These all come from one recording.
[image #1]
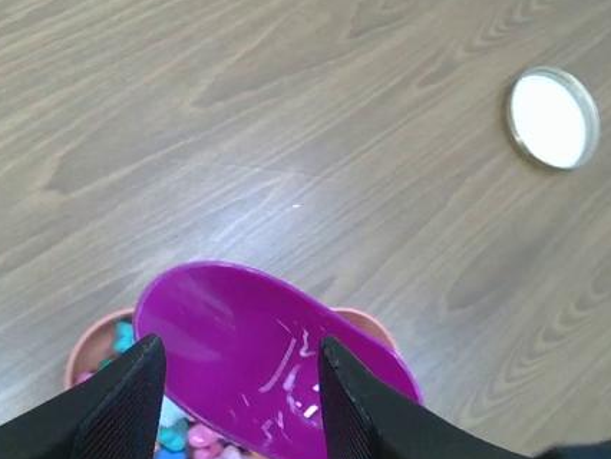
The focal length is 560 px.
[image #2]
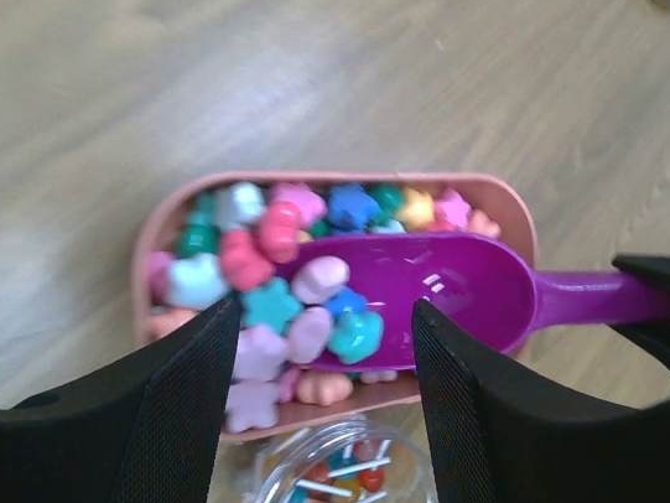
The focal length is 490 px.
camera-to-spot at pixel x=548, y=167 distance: 30.6 centimetres
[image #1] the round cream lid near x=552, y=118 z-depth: 47.6 centimetres
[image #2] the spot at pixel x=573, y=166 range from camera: 31.6 centimetres
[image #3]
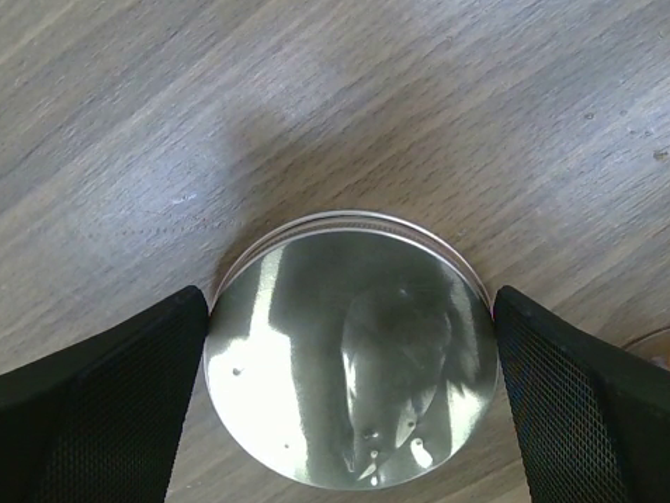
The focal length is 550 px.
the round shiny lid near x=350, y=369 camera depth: 14.8 centimetres
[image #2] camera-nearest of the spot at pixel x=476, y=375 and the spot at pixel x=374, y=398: the spot at pixel x=476, y=375
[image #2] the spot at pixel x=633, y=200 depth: 34.3 centimetres
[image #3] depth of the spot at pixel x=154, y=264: 16.0 centimetres
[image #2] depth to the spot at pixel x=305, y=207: 19.4 centimetres
